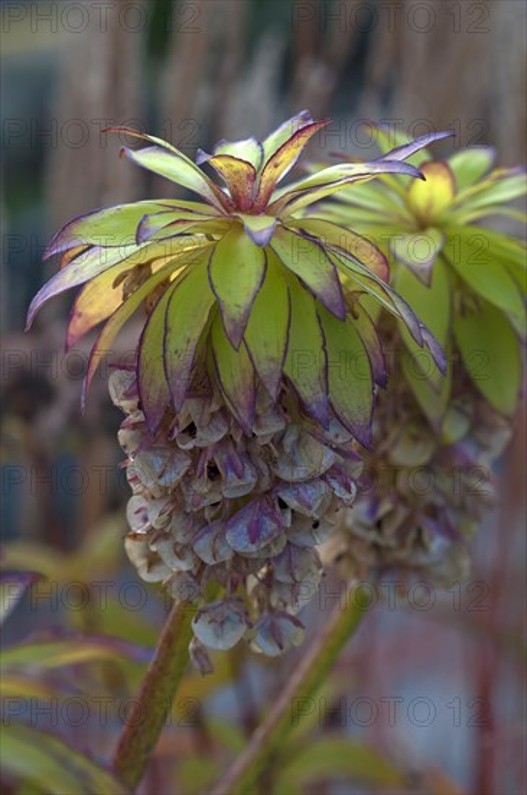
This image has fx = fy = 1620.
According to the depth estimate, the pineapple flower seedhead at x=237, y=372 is 15.9 in from the camera.
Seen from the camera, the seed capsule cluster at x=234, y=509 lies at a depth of 16.8 in.
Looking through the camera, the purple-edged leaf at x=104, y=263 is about 16.0 in away.
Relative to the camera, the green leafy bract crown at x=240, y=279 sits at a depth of 15.6 in.
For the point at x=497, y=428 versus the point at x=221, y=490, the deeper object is the point at x=497, y=428.
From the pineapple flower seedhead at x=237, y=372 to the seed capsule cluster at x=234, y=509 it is 1.6 in.
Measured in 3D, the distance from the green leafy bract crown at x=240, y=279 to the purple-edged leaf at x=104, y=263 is 1.4 in.
